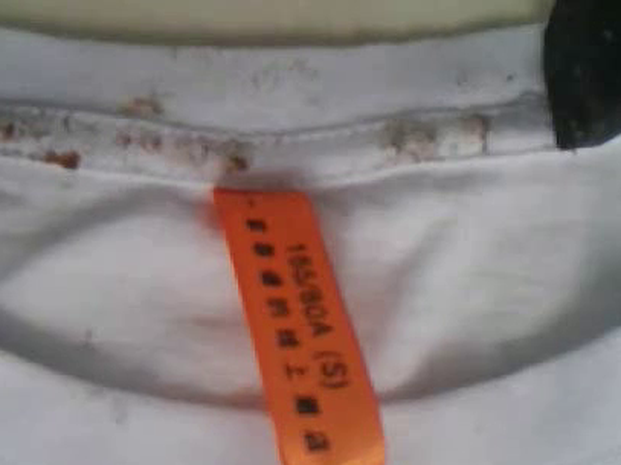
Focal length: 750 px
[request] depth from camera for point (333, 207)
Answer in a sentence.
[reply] The scene depth at point (333, 207) is 115 millimeters.
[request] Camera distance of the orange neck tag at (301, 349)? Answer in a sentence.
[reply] The orange neck tag at (301, 349) appears at a camera distance of 93 millimeters.
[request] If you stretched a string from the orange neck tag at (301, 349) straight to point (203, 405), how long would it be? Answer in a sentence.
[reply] The orange neck tag at (301, 349) and point (203, 405) sit about 20 millimeters from each other.
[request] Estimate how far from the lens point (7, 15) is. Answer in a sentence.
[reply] Along the camera's viewing axis, point (7, 15) is 132 millimeters out.
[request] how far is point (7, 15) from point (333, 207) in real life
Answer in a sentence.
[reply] distance from point (333, 207) to point (7, 15) is roughly 68 millimeters
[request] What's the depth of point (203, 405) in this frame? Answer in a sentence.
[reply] Looking through the camera, point (203, 405) is about 104 millimeters away.
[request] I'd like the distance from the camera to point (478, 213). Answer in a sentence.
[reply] The z-distance from the camera to point (478, 213) is 117 millimeters.
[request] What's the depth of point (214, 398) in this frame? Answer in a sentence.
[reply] Looking through the camera, point (214, 398) is about 105 millimeters away.
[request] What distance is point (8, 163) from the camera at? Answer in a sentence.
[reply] The scene depth at point (8, 163) is 118 millimeters.
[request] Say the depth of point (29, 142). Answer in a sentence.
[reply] Point (29, 142) sits 119 millimeters from the camera.
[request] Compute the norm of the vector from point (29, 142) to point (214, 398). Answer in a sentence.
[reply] Measured point to point, point (29, 142) and point (214, 398) are 51 millimeters apart.
